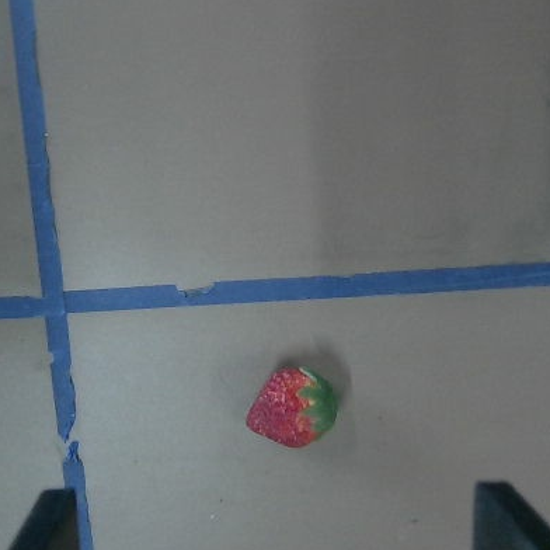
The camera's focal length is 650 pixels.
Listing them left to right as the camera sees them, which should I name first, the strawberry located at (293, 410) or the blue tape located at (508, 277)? the strawberry
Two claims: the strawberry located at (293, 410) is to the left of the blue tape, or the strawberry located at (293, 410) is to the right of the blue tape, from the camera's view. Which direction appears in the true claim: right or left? left
